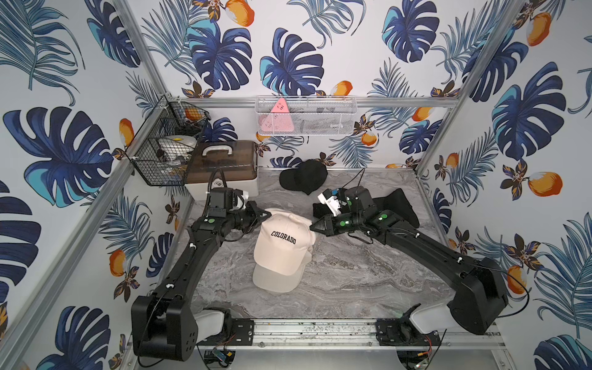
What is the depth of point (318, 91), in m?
0.931
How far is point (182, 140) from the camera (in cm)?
87.0
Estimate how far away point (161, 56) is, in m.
0.826
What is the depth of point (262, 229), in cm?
78.1
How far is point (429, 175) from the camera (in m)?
1.196
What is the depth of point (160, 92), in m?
0.895
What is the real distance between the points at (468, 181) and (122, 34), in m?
1.334
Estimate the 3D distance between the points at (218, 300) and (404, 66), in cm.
109.5
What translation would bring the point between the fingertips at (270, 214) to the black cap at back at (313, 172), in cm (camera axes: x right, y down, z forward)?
17.6, -18.3, 38.3
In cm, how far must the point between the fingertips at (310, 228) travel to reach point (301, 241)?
5.1
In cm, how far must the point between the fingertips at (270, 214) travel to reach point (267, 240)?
9.8
